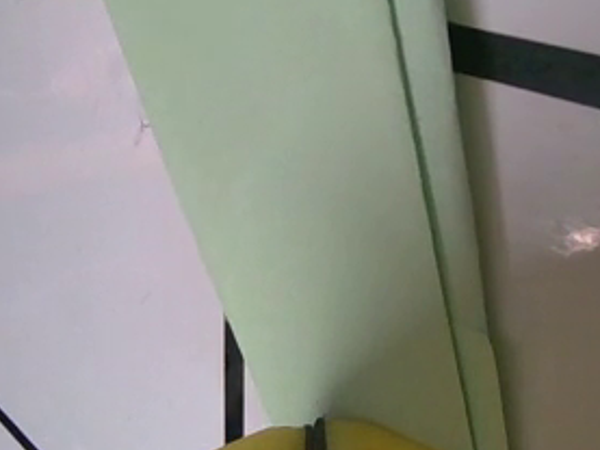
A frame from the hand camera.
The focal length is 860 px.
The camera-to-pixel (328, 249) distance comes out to nine centimetres.
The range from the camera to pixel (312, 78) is eight centimetres.
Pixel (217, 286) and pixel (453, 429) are four centimetres apart.
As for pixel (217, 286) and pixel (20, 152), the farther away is pixel (20, 152).
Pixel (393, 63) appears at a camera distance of eight centimetres.
